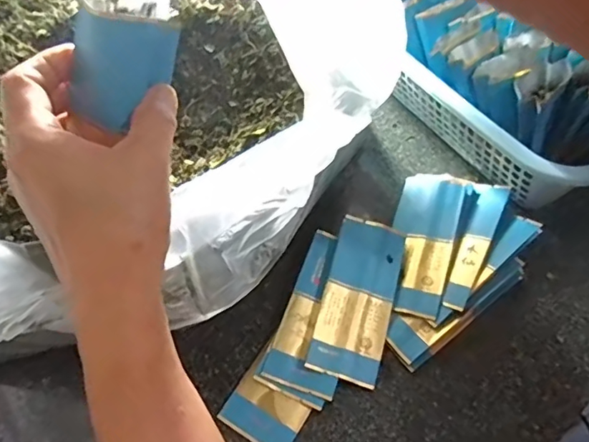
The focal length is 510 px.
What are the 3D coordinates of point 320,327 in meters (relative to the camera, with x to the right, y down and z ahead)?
(0.020, 0.080, 0.389)

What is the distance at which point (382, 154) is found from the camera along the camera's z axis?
0.52 meters

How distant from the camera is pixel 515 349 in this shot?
39.1 centimetres

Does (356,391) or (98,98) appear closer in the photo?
(98,98)

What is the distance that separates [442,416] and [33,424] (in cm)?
29.9

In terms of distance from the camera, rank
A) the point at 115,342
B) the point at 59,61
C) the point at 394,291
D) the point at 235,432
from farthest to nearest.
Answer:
1. the point at 394,291
2. the point at 235,432
3. the point at 59,61
4. the point at 115,342

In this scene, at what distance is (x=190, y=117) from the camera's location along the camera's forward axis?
17.21 inches

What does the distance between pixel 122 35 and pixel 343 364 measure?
26.4cm

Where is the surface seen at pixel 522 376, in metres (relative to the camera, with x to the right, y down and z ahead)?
(0.170, 0.116, 0.381)

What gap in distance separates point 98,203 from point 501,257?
321 mm

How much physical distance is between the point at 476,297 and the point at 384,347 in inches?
3.30

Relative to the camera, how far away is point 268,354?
0.39m

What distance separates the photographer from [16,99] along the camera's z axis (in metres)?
0.24

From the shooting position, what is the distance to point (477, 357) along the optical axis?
38.9 centimetres

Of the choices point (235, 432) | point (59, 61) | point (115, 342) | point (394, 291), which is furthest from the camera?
point (394, 291)

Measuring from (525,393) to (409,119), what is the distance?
0.29 m

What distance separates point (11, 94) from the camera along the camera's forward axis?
24.5 centimetres

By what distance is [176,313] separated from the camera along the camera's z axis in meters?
0.31

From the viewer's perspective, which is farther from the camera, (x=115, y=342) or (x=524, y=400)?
(x=524, y=400)

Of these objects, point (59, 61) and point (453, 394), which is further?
point (453, 394)

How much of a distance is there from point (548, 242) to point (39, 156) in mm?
403

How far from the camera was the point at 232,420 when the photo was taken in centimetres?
36.8

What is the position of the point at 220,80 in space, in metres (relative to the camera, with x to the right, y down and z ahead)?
(-0.062, -0.119, 0.433)
